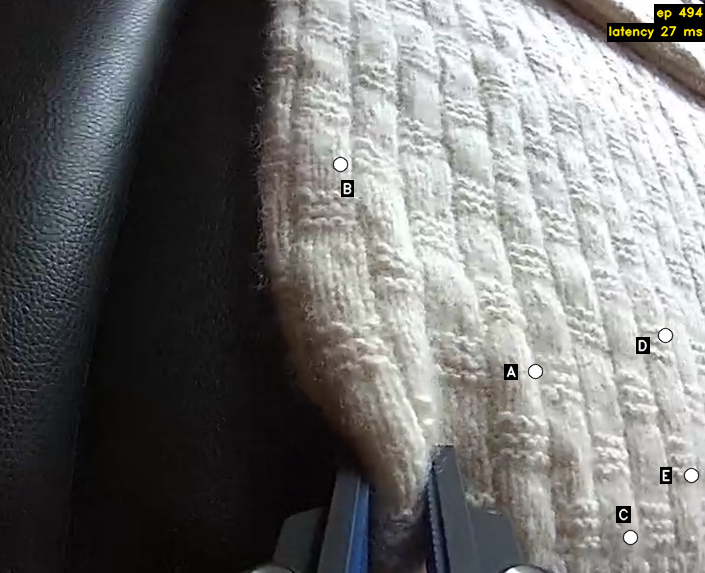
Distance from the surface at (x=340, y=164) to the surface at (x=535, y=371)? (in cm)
7.0 cm
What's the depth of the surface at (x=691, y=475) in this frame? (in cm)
15.0 cm
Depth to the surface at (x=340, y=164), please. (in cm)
14.9 cm
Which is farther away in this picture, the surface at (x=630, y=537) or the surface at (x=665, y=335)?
the surface at (x=665, y=335)
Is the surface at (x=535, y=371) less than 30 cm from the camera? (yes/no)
yes
